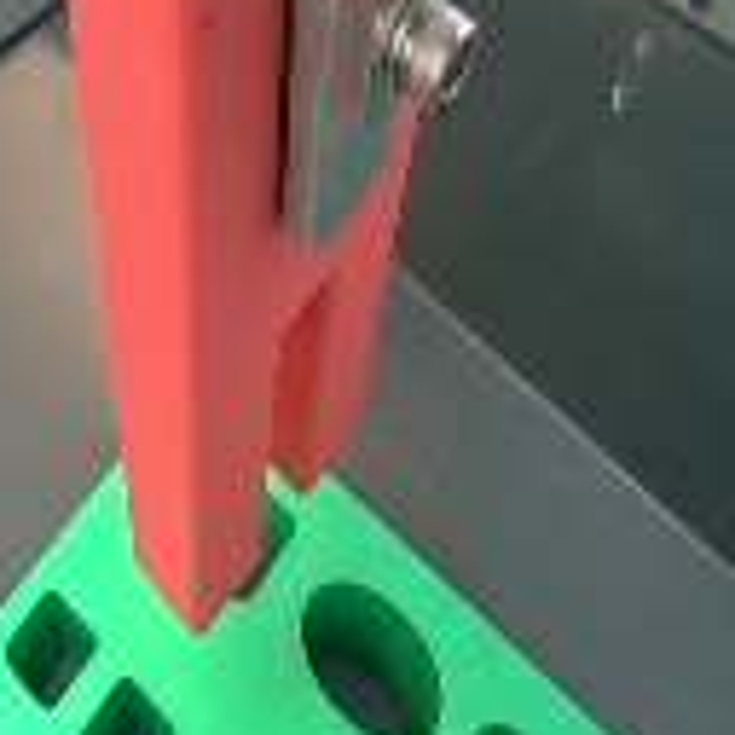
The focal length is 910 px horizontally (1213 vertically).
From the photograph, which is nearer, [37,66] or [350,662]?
[350,662]

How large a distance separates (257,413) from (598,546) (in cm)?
28.4

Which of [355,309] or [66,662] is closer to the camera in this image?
[355,309]

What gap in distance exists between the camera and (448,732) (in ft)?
1.080

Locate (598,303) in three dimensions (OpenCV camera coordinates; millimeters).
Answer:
(101, -22, 423)

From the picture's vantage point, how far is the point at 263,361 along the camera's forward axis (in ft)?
0.553

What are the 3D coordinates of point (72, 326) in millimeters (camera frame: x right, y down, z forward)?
(-148, -15, 438)

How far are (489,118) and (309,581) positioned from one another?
0.180m

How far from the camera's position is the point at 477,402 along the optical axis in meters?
0.454

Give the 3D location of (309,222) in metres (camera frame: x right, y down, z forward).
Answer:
(-0.009, -0.017, 0.140)

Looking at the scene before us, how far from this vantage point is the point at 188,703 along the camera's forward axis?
31.9 cm

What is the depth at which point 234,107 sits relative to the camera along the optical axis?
0.390 feet

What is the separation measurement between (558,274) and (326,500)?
14.2cm

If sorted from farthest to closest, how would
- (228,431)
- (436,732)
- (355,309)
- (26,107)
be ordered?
(26,107) → (436,732) → (355,309) → (228,431)

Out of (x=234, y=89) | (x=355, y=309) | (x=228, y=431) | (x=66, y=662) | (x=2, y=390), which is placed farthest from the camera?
(x=2, y=390)

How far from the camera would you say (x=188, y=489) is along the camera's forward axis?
0.567 feet

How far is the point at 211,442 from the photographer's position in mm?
167

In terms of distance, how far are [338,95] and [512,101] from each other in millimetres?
301

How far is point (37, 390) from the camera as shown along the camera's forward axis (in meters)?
0.419

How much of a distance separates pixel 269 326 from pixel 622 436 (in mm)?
311

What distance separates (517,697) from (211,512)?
7.42 inches

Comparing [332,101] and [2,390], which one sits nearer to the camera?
[332,101]

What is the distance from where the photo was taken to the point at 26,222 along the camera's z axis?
461 mm
